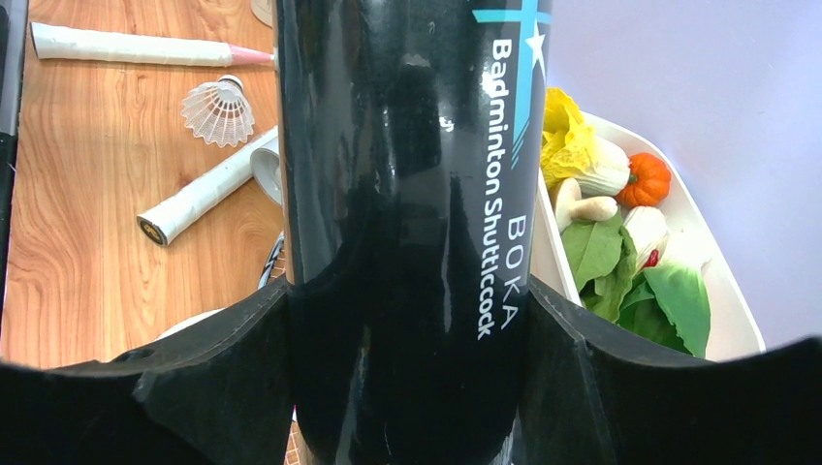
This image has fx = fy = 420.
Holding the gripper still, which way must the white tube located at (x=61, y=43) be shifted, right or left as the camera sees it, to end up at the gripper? right
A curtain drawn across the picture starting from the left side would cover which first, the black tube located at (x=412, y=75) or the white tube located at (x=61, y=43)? the white tube
